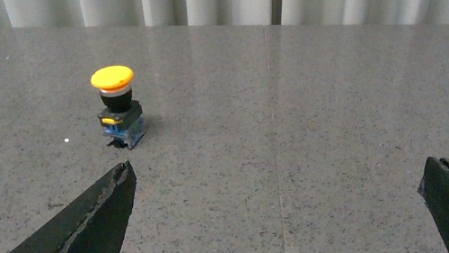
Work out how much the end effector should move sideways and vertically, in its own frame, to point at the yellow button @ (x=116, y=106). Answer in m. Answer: Left 0.124 m and down 0.111 m
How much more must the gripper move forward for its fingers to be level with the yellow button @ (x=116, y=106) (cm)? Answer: 20.6 cm
